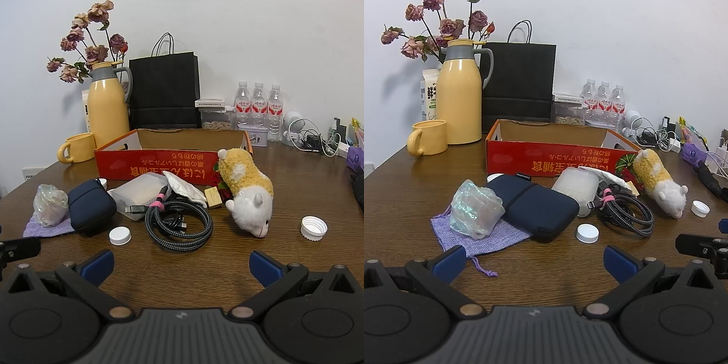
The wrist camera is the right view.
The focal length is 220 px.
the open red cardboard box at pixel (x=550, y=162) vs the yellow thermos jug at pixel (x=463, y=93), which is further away The yellow thermos jug is further.
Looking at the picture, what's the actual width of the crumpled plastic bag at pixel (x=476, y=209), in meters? 0.060 meters wide.
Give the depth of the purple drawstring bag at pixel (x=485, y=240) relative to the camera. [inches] Close to 9.8 inches.
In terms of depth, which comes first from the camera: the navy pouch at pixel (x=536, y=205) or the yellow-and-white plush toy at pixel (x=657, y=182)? It's the navy pouch.
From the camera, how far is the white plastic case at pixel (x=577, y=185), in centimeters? About 31.5 centimeters from the camera.
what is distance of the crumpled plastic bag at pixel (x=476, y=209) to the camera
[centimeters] Maybe 23.5 centimeters.
